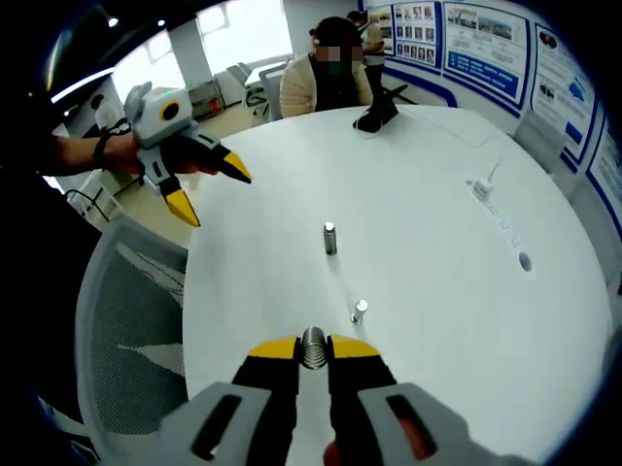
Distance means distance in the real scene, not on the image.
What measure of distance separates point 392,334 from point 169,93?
1.248ft

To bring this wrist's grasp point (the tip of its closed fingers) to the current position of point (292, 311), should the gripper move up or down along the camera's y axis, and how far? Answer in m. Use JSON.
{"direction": "down", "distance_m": 0.029}

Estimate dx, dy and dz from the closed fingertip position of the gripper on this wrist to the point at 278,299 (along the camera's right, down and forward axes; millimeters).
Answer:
(-52, 17, 135)

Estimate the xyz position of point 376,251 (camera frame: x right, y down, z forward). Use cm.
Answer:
(8.8, 1.7, 28.3)

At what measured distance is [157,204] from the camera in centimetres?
188.9

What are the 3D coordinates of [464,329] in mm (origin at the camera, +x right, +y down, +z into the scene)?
(197, 118, 197)

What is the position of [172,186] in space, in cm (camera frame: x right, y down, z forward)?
(-15.5, -5.8, 17.9)

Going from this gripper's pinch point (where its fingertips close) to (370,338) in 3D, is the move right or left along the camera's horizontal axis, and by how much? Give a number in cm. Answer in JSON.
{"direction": "right", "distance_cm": 6.3}

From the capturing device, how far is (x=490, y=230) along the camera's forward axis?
0.272m

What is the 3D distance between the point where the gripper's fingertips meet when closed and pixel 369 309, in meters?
0.132

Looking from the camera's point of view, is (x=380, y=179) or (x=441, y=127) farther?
(x=441, y=127)

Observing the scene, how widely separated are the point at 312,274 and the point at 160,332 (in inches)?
11.33

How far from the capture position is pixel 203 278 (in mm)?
291

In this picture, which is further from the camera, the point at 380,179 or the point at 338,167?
the point at 338,167

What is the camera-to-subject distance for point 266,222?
34.0cm

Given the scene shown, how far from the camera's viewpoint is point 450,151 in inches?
16.30

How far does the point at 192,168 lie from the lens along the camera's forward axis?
0.232m

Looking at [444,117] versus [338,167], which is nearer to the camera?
[338,167]

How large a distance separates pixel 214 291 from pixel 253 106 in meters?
2.147

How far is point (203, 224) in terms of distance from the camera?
36.1cm

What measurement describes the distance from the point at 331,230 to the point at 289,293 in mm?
101

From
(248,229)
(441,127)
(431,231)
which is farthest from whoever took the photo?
(441,127)

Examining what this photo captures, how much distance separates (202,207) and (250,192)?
0.379 ft

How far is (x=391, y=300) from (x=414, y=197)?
0.652ft

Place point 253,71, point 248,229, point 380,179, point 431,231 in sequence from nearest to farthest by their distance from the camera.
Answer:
point 431,231
point 248,229
point 380,179
point 253,71

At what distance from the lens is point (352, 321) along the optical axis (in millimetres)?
232

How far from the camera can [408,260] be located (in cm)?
26.8
